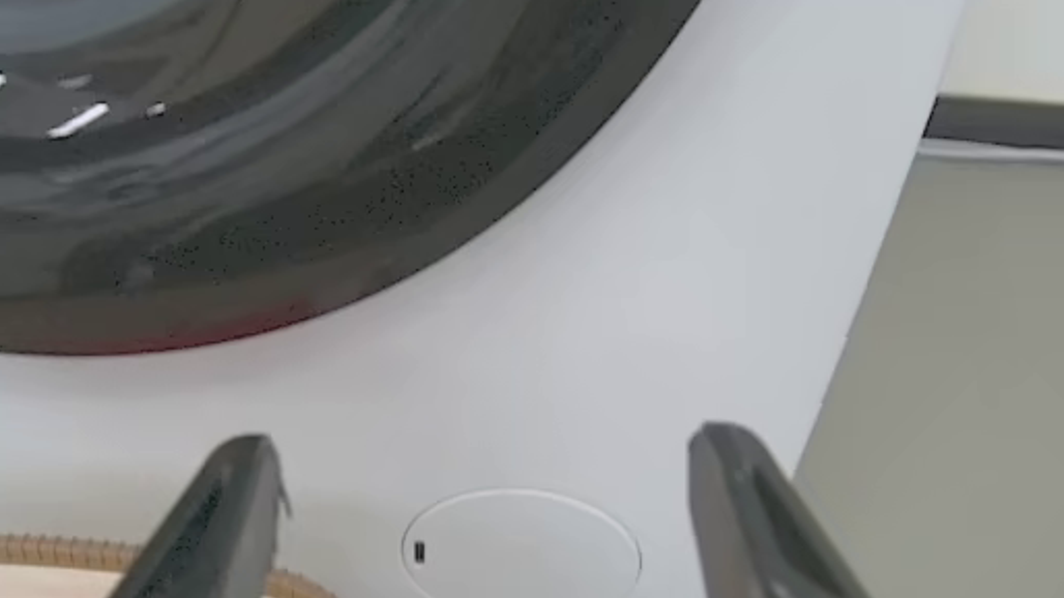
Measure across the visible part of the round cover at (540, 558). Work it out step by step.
Real size ~ 11.5 cm
Edges: (406, 558), (640, 558)
Size in the image = 640 - 406 = 234 px
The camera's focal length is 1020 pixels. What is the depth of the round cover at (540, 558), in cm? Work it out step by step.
Distance from the camera = focal length * real size / size in the image = 1020 * 11.5 / 234 = 50.1 cm
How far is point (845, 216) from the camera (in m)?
0.345
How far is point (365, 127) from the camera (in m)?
0.323
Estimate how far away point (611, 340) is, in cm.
39.5
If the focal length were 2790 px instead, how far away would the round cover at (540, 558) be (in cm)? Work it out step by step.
Distance from the camera = focal length * real size / size in the image = 2790 * 11.5 / 234 = 137.1 cm
